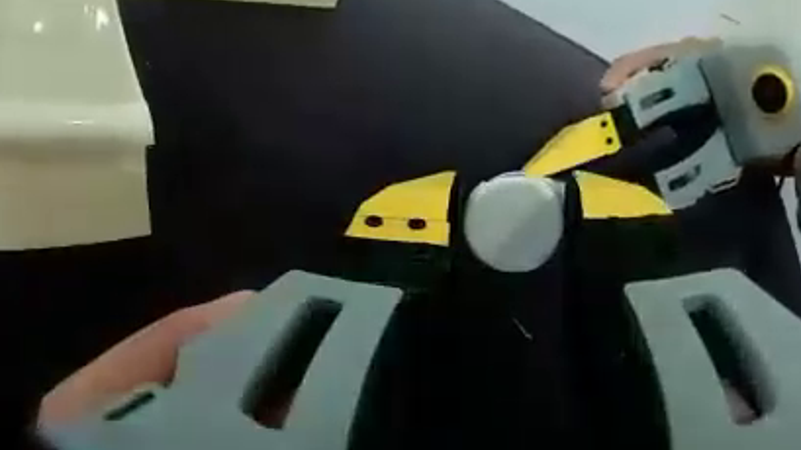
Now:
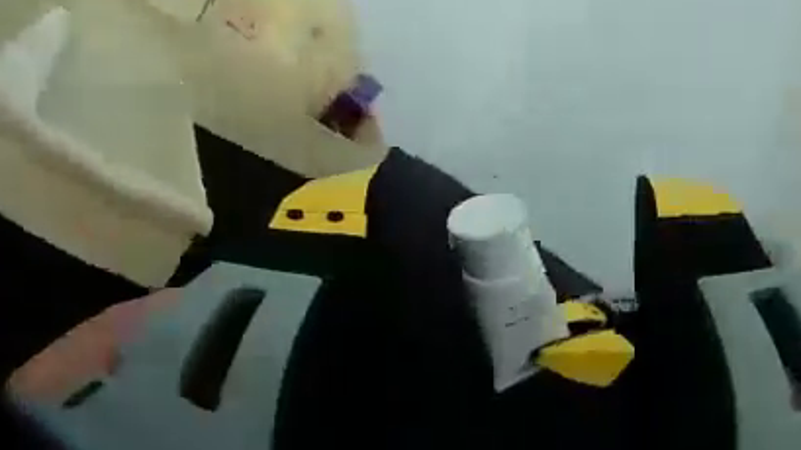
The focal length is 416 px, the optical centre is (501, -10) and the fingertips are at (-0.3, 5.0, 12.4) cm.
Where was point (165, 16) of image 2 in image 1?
out of view
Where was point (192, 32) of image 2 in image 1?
out of view
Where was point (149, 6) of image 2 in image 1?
out of view
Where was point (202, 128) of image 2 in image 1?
out of view
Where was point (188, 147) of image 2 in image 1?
[120, 44]
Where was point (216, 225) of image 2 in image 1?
[159, 128]
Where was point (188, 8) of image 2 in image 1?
out of view
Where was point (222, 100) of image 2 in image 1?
out of view
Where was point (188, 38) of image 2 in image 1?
out of view
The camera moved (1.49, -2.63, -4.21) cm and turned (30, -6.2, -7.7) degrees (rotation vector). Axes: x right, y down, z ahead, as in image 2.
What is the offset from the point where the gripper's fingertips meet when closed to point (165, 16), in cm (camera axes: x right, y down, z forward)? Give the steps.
Match in image 1: out of view, so can't triangulate
Depth ≈ 21.8 cm
Right of the camera ≈ -23.4 cm
Down from the camera ≈ 1.8 cm
Offset = (right, down, depth) − fingertips = (-23.4, 1.8, 21.8) − (-0.3, 5.0, 12.4) = (-23.1, -3.2, 9.4) cm
Between the fingers? no
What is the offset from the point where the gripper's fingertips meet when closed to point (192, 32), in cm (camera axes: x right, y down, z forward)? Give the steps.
Match in image 1: out of view, so can't triangulate
Depth ≈ 23.4 cm
Right of the camera ≈ -21.9 cm
Down from the camera ≈ 3.0 cm
Offset = (right, down, depth) − fingertips = (-21.9, 3.0, 23.4) − (-0.3, 5.0, 12.4) = (-21.6, -2.0, 11.0) cm
Between the fingers? no
